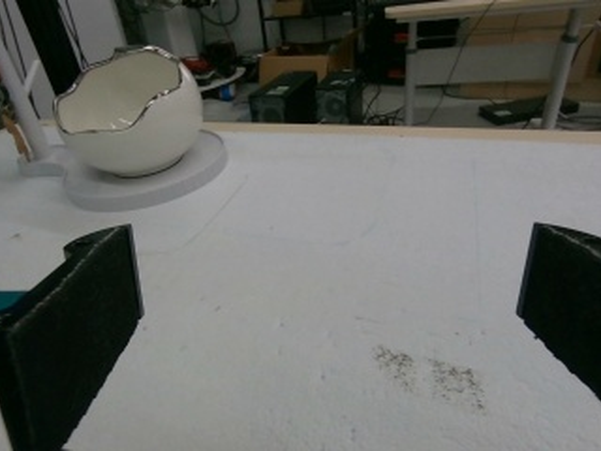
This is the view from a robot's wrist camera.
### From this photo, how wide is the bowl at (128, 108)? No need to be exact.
roughly 13 cm

